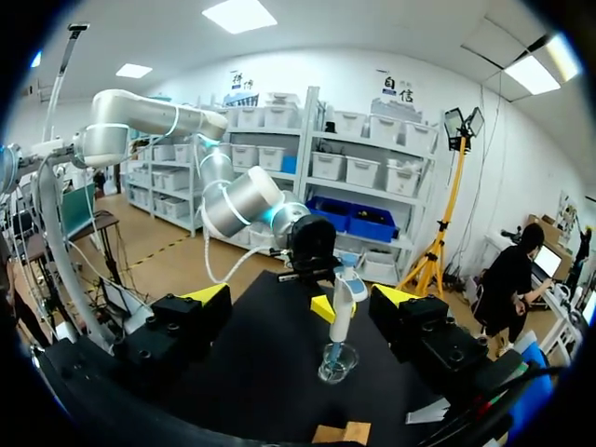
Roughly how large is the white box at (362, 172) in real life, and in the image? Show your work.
True size ≈ 24.7 cm
Opposite edges: (347, 169), (376, 175)
Size in the image = √((376 − 347)² + (175 − 169)²) = 30 px
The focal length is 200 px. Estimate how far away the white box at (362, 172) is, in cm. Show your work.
Depth = focal length × true size ÷ size in the image = 200 × 24.7 ÷ 30 = 164.7 cm
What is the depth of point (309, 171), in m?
1.818
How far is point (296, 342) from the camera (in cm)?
39.8
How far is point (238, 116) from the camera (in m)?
1.781
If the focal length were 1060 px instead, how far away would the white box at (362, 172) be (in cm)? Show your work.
Depth = focal length × true size ÷ size in the image = 1060 × 24.7 ÷ 30 = 872.7 cm
